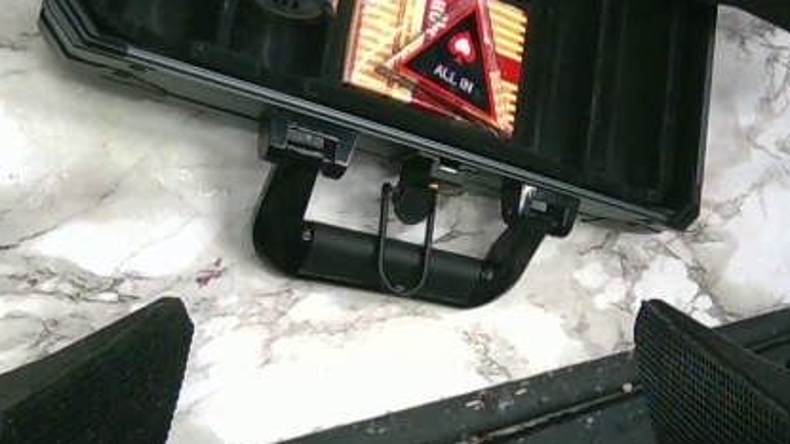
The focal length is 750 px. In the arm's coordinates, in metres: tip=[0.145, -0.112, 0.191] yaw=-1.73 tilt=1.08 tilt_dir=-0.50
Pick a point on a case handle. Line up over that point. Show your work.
Case handle: pixel (396, 248)
Going straight down, the gripper lands at: (187, 306)
Gap right in the image ≈ 0.086 m
Gap up in the image ≈ 0.026 m
Image right, in the arm's axes = (cos(yaw), sin(yaw)) = (cos(-1.73), sin(-1.73)) = (-0.159, -0.987)
Image up, in the arm's axes = (-sin(yaw), cos(yaw)) = (0.987, -0.159)
Move = gap right × image right + gap up × image up = 0.086 × (-0.159, -0.987) + 0.026 × (0.987, -0.159) = (0.012, -0.089) m
New position = tip + move = (0.145, -0.112) + (0.012, -0.089) = (0.157, -0.201) m
Length of the move = √(0.012² + (-0.089)²) = 0.090 m
Lined up to begin with (within 0.02 m)? 0.090 ≥ 0.02, so no
